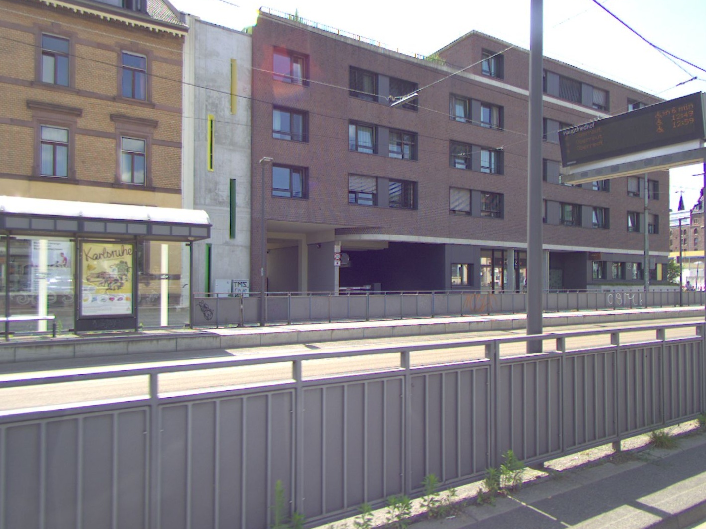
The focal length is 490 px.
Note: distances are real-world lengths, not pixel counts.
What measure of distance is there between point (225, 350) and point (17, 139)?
14944 millimetres

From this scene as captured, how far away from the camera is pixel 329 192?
26562mm

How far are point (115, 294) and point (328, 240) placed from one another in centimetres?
1845

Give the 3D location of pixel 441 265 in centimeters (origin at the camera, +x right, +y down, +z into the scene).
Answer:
(563, 10, 3123)

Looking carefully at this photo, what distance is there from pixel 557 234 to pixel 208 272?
84.0 ft

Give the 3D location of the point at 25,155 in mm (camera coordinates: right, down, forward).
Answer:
(-13146, -4203, 19227)

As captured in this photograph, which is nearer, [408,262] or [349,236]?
[349,236]

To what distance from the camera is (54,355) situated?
9.44 metres

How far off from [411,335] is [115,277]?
7.83 m

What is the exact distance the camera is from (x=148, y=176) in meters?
21.7

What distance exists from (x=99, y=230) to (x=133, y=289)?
2339mm

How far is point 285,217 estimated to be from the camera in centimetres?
2514

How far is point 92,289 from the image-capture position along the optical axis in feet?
38.7

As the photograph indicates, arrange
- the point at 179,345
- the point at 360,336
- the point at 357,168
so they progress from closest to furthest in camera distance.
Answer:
the point at 179,345, the point at 360,336, the point at 357,168

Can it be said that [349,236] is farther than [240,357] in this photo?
Yes

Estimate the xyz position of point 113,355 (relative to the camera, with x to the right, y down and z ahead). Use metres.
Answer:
(-4.93, 1.80, 9.89)

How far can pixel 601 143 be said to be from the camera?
6153 mm

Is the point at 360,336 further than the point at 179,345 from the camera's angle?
Yes

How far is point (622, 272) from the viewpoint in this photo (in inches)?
1654

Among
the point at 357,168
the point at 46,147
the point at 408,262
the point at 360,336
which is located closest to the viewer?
the point at 360,336

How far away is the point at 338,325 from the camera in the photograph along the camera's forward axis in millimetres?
13018

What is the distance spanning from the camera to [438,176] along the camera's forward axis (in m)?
30.9

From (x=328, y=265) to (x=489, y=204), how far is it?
12134 mm
